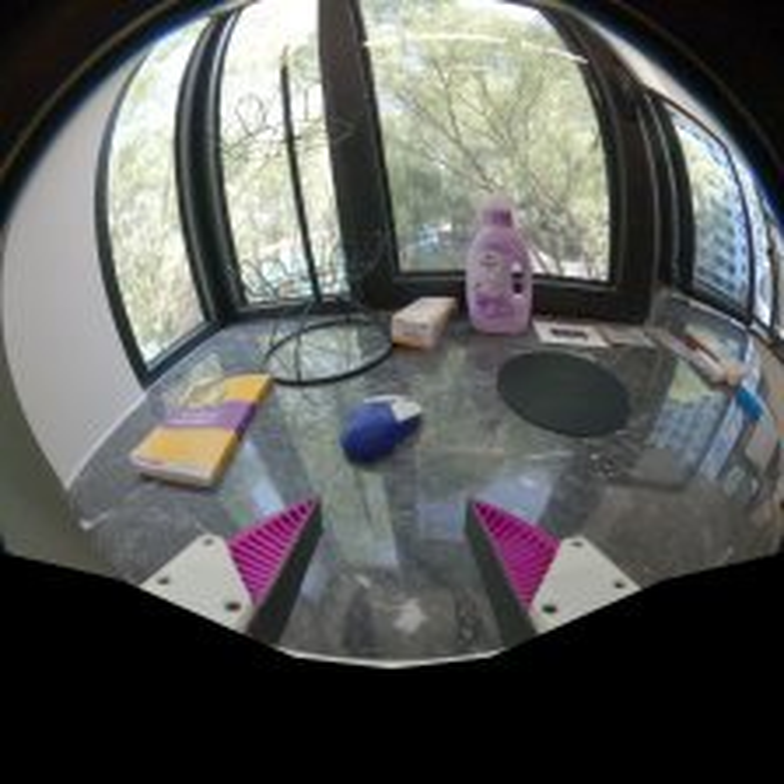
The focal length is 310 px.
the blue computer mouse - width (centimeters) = 5.9
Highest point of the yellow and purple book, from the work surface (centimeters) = 2.2
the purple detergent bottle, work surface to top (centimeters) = 24.9
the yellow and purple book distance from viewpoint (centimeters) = 36.4
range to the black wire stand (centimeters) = 57.8
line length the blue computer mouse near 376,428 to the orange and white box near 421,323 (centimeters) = 25.1
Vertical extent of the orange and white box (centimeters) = 5.9
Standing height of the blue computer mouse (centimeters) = 3.9
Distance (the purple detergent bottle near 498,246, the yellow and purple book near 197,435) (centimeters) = 56.9
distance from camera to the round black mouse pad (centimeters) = 38.8
